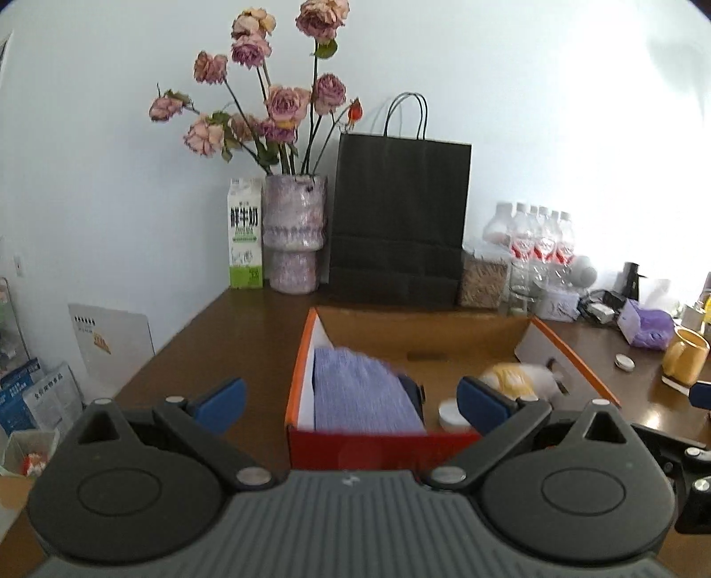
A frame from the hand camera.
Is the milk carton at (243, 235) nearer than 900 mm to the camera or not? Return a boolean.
True
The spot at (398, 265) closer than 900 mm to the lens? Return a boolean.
True
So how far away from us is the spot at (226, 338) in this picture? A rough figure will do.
The range from the camera to the spot at (226, 338) is 496 mm.
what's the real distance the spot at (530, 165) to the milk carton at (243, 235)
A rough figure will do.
The 3D distance between the spot at (530, 165) and the milk carton at (243, 235) comes to 662 mm.
